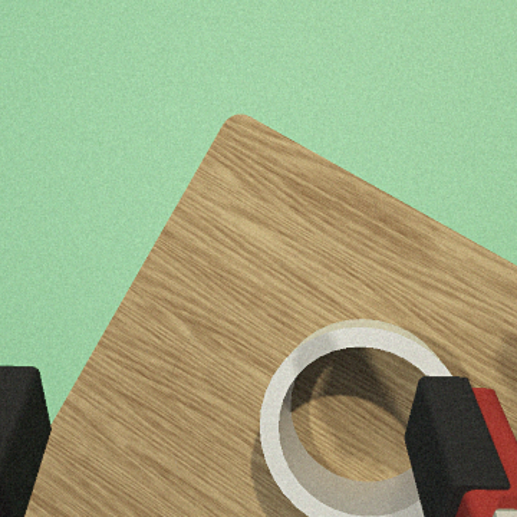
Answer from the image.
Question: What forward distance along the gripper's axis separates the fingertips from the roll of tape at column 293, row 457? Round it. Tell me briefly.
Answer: 0.12 metres ahead.

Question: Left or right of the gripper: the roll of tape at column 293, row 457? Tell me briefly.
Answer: right

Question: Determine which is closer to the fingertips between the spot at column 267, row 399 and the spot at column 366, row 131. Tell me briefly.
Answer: The spot at column 267, row 399.

